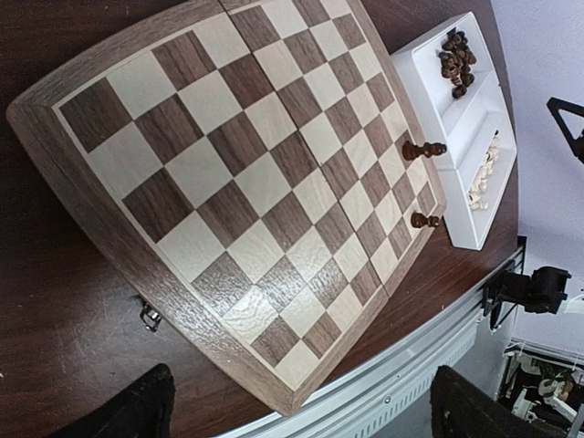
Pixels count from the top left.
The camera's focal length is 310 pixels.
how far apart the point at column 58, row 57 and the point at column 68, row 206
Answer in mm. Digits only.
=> 96
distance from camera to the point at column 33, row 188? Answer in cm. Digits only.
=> 12.8
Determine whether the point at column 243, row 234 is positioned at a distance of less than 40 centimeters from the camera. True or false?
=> True.
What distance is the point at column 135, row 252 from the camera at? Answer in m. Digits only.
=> 0.148
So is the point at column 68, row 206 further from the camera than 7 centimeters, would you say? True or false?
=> True.
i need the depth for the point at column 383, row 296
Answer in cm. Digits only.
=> 27.1
